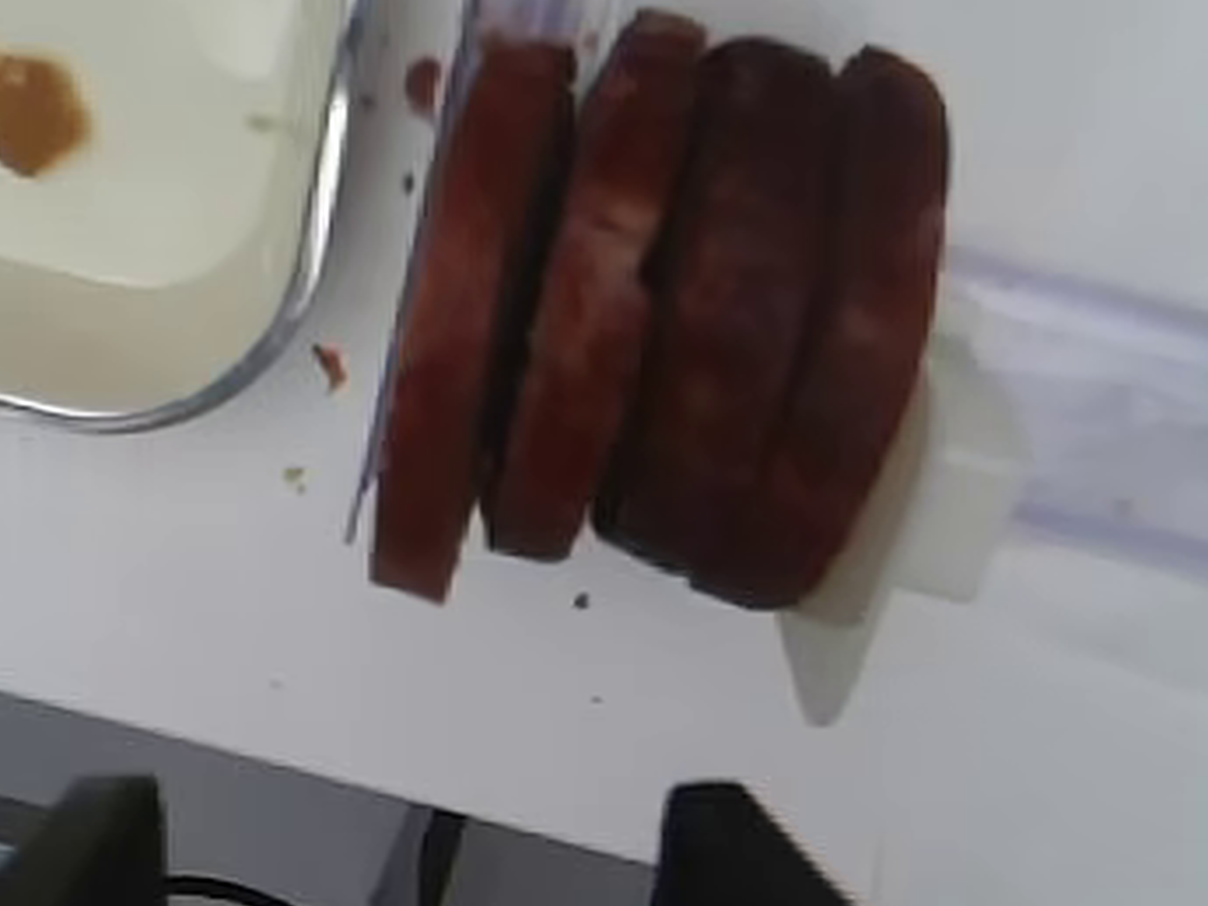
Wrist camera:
1. How long is the meat patty at pixel (635, 127) please in centimeters?
I'd say 5.7cm.
2. Say which is nearer to the lens: the crumb at pixel (425, 75) or the meat patty at pixel (635, 127).
Should be the meat patty.
